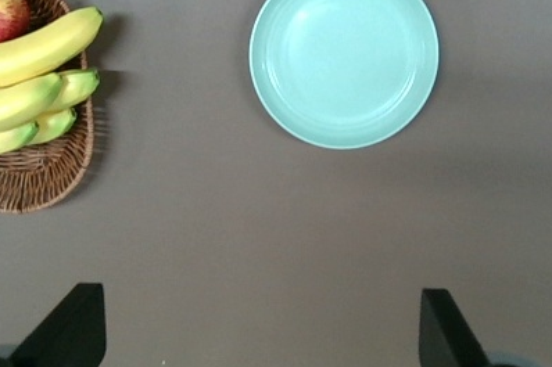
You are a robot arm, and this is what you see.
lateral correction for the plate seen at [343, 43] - Right.
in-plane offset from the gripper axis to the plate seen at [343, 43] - Right 0.06 metres, up 0.10 metres.
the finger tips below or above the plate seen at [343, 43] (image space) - Below.
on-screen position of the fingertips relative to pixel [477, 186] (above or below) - Below.
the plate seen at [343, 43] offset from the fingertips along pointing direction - 0.43 metres.
